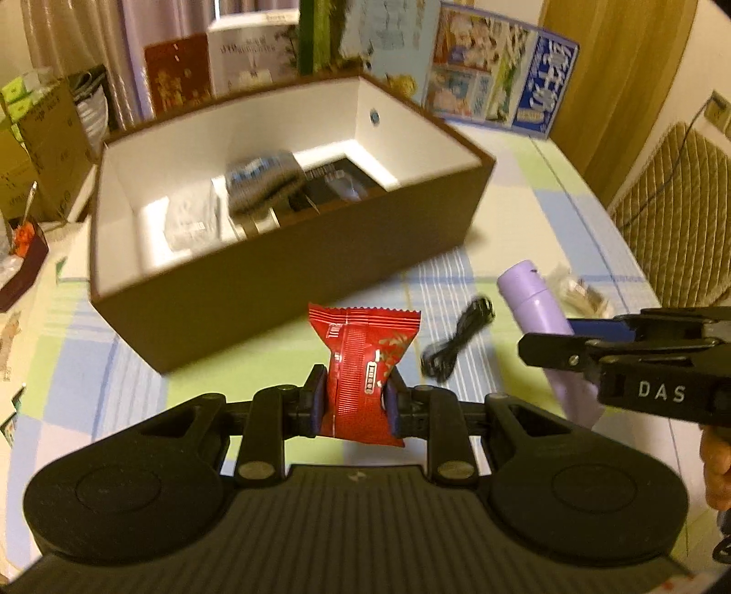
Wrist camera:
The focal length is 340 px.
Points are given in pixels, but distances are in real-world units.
<question>Kindly provide the distance between the point at column 309, row 169 and the point at column 325, row 513. Round it. Reply in plain English.</question>
<answer>I'd say 0.36 m.</answer>
<question>Estimate the true distance between the point at column 95, row 149 and the point at column 235, row 205. Round it. Reply in plain English.</question>
<answer>approx 1.27 m</answer>
<question>For this image, is the point at column 235, row 205 less than 0.2 m away from the camera?</question>
<answer>No</answer>
<question>Along the viewing direction, how far away is the point at column 325, row 513? Round it. Reply in plain English.</question>
<answer>That's 0.05 m.</answer>
